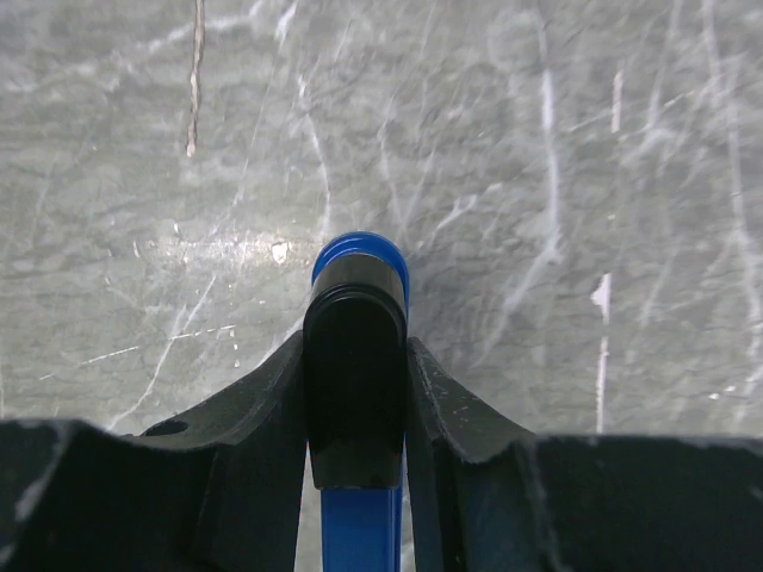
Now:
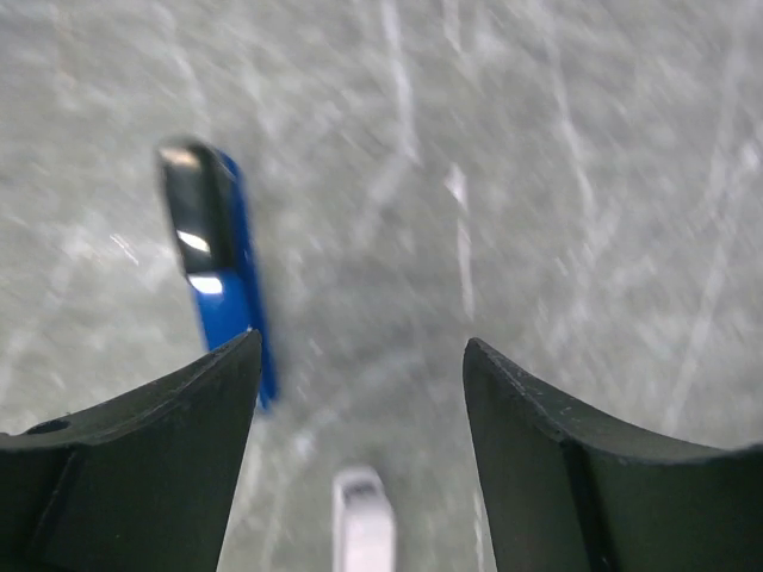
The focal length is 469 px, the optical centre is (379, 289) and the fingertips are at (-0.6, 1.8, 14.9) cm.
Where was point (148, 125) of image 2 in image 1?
[269, 204]
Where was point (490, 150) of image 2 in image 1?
[646, 256]
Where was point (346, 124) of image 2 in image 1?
[487, 219]
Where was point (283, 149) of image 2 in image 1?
[416, 244]
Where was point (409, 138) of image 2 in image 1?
[555, 238]
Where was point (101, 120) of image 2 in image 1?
[221, 197]
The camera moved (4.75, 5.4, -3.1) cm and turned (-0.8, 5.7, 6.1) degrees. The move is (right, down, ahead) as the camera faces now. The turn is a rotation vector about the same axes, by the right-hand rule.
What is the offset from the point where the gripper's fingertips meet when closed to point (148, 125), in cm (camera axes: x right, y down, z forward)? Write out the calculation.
Same point in image 1: (269, 204)
Lens distortion: small
Without the rotation = (269, 204) rotated by (0.8, -5.7, -6.1) degrees = (209, 210)
Disparity in y = 210 - 125 = 85 px
Pixels from centre = 210 - 289 = -79 px
Depth = (focal length * move down - pixels from centre * move ahead) / disparity = (469 * 5.4 - (-79) * (-3.1)) / 85 = (2532.6 - 244.9) / 85 = 2287.7 / 85 = 26.9 cm
Right of the camera ≈ -13.4 cm
Down from the camera ≈ -9.5 cm
Offset = (right, down, depth) - fingertips = (-13.4, -9.5, 26.9) - (-0.6, 1.8, 14.9) = (-12.8, -11.3, 12.0) cm
Between the fingers? no
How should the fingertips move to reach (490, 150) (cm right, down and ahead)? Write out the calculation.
Same point in image 1: (646, 256)
Lens distortion: small
Without the rotation = (646, 256) rotated by (0.8, -5.7, -6.1) degrees = (583, 227)
Disparity in x = 583 - 490 = 93 px
Pixels from centre = 583 - 379 = 204 px
Depth = (focal length * move right - pixels from centre * move ahead) / disparity = (469 * 4.75 - 204 * (-3.1)) / 93 = (2227.75 - (-632.4)) / 93 = 2860.15 / 93 = 30.8 cm
Right of the camera = (x - centre x) * depth / focal length = (490 - 379) * 30.8 / 469 = 7.3 cm
Down from the camera = (y - centre y) * depth / focal length = (150 - 289) * 30.8 / 469 = -9.1 cm
Offset = (right, down, depth) - fingertips = (7.3, -9.1, 30.8) - (-0.6, 1.8, 14.9) = (7.9, -10.9, 15.9) cm
Between the fingers? no
